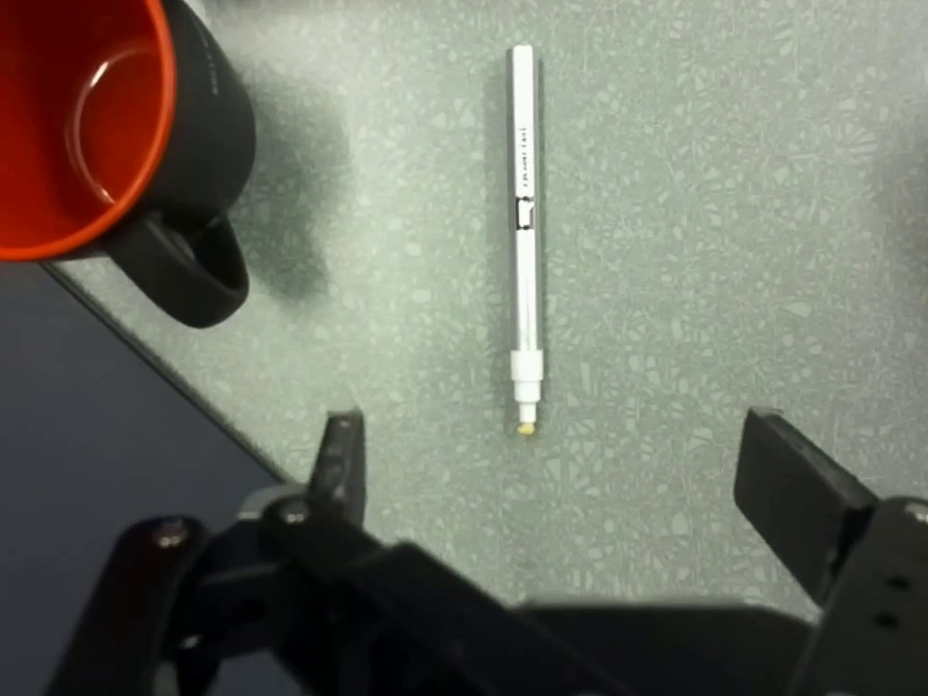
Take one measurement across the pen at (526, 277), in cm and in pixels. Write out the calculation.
Actual size ≈ 13.1 cm
Opposite edges: (525, 45), (527, 434)
Size in the image = √((527 − 525)² + (434 − 45)²) = 389 px
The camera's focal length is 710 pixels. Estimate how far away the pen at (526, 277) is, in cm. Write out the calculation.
Distance from the camera = focal length × actual size / size in the image = 710 × 13.1 / 389 = 23.9 cm
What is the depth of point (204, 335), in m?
0.26
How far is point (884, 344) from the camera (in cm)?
23.3
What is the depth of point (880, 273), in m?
0.23
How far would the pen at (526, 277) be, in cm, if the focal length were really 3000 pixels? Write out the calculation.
Distance from the camera = focal length × actual size / size in the image = 3000 × 13.1 / 389 = 101.0 cm
